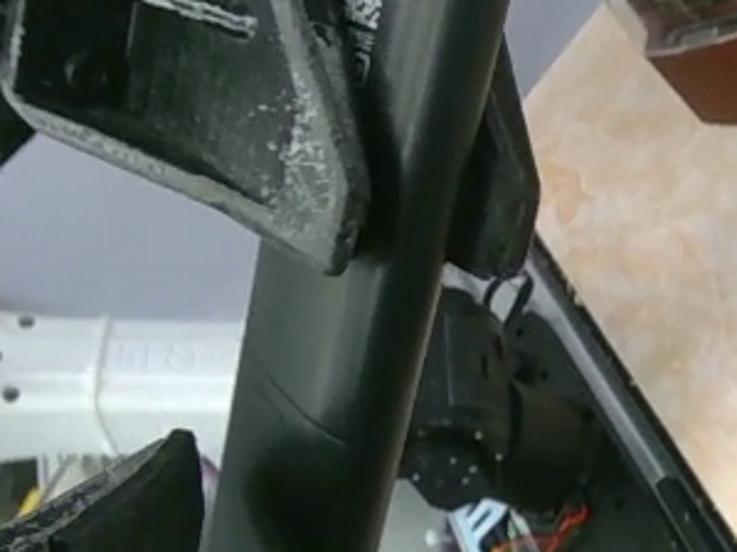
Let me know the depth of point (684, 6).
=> Depth: 50.3 centimeters.
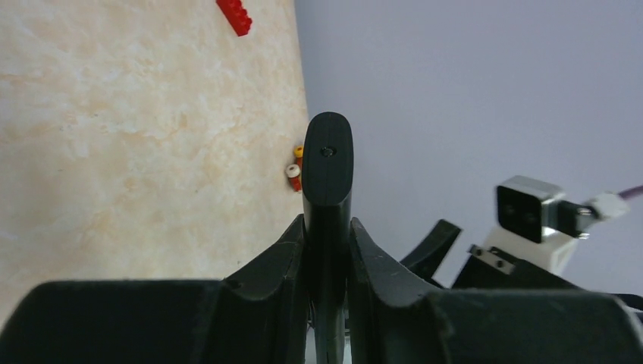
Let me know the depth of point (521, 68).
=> Depth: 70.3 centimeters.
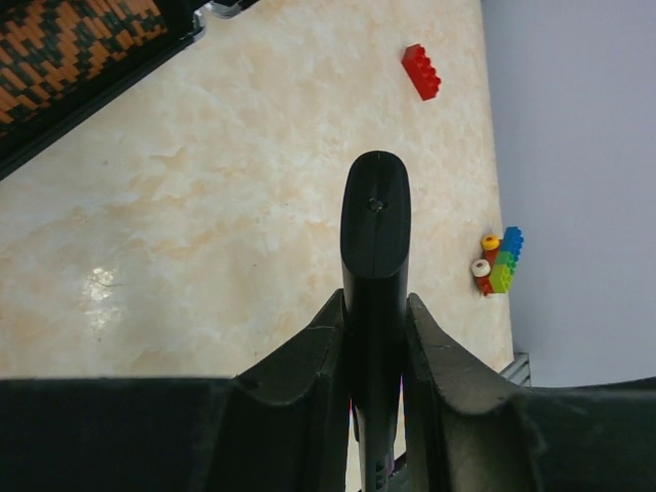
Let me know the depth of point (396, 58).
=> Depth: 54.1 centimeters.
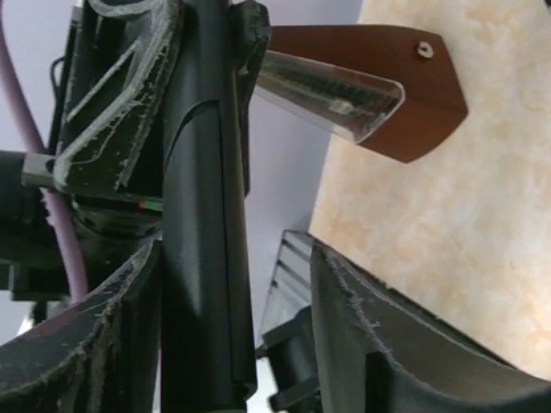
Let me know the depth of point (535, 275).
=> Depth: 43.5 centimeters.
